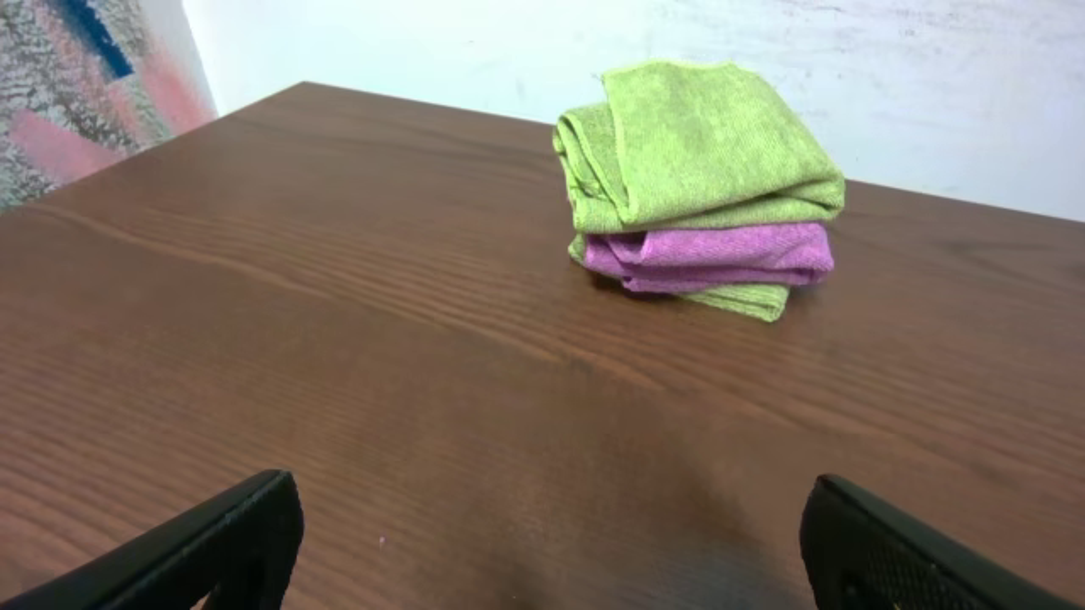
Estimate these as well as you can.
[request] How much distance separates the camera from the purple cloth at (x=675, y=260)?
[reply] 12.7 in.
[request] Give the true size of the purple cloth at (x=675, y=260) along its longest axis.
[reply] 5.8 in.
